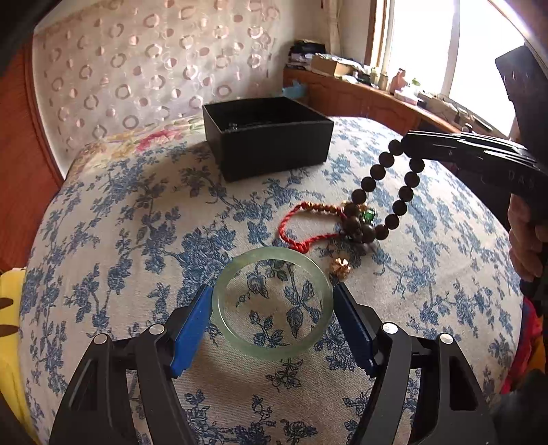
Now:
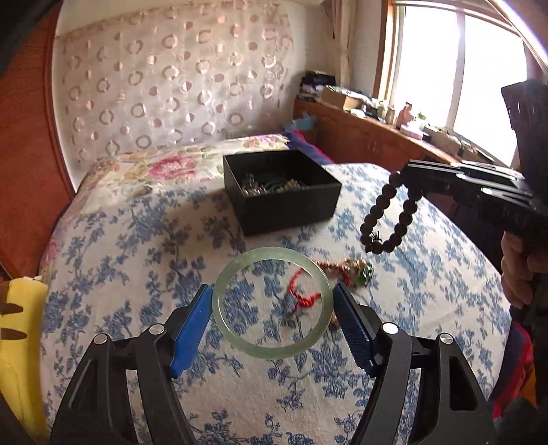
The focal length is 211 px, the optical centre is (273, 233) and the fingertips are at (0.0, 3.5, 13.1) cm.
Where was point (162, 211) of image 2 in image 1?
[139, 169]
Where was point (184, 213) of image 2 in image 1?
[162, 168]
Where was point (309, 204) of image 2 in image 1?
[297, 142]
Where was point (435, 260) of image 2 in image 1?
[443, 210]
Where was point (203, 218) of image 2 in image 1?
[181, 170]
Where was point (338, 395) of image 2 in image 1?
[347, 367]
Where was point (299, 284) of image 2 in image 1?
[290, 229]
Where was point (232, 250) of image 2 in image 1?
[211, 196]
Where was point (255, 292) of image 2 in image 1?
[237, 239]
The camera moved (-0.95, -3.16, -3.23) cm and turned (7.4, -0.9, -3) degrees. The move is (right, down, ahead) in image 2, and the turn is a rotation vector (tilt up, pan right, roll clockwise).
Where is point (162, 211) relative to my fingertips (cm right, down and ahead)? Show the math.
Same point in image 1: (139, 169)
Lens distortion: too large to triangulate
Depth ≈ 27.8 cm
Right of the camera ≈ -16.4 cm
Down from the camera ≈ -3.2 cm
Offset = (right, down, depth) − fingertips = (-16.4, -3.2, 27.8) − (0.0, 3.5, 13.1) = (-16.4, -6.7, 14.7) cm
Would closing now pinch that exact spot? no
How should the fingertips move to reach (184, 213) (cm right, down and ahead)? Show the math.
Same point in image 1: (162, 168)
Lens distortion: too large to triangulate
Depth ≈ 27.5 cm
Right of the camera ≈ -12.5 cm
Down from the camera ≈ -2.7 cm
Offset = (right, down, depth) − fingertips = (-12.5, -2.7, 27.5) − (0.0, 3.5, 13.1) = (-12.5, -6.2, 14.4) cm
Would closing now pinch that exact spot? no
